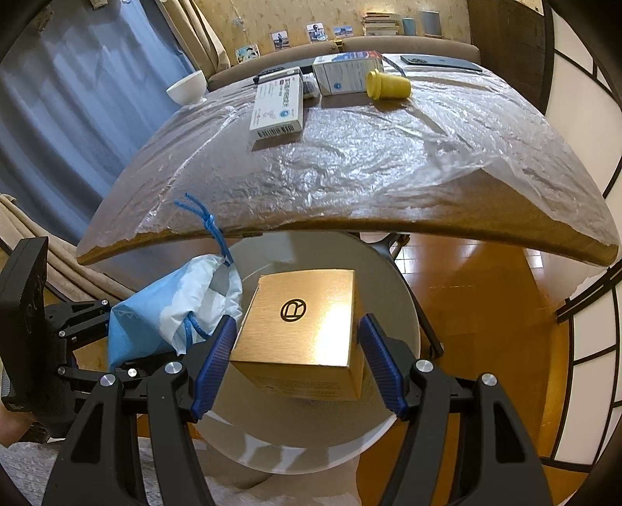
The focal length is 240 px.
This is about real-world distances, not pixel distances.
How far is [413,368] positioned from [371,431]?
141 mm

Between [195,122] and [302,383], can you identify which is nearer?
[302,383]

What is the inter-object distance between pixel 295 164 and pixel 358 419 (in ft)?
0.714

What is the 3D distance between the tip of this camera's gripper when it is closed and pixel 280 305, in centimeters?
2.3

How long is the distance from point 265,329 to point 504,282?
1.112 meters

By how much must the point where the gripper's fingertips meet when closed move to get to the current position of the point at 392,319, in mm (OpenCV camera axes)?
(84, 16, 77)

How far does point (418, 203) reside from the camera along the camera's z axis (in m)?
0.123

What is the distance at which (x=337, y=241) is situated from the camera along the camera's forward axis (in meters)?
0.251

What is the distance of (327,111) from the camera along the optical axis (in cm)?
20.4

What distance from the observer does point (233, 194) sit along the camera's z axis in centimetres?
17.4

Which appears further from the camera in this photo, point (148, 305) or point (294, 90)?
point (294, 90)

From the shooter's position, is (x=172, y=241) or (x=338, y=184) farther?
(x=172, y=241)

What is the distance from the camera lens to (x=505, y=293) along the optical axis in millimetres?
733

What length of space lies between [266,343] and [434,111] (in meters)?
0.233

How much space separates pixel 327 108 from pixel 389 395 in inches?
9.68

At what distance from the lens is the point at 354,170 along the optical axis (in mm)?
149

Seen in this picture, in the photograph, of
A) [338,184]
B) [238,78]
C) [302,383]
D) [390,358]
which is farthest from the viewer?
[238,78]

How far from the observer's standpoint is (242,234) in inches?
6.42

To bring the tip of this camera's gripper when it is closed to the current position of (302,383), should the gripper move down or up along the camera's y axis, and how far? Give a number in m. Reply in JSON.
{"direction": "down", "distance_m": 0.021}

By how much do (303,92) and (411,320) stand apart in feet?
0.856

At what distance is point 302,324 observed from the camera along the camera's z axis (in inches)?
4.13

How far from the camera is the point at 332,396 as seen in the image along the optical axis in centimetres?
11.4

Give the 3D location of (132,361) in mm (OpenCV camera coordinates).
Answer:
(-115, 68, 125)

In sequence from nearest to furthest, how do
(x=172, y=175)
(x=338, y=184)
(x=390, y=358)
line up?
(x=390, y=358), (x=338, y=184), (x=172, y=175)

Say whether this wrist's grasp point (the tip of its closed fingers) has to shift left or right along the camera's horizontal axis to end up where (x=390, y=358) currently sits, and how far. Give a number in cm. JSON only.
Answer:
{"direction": "right", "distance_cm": 3.2}

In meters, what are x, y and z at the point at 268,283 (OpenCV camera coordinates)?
(-0.017, 0.011, 0.127)

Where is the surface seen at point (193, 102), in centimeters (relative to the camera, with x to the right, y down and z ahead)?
(-21.3, -31.8, 36.8)
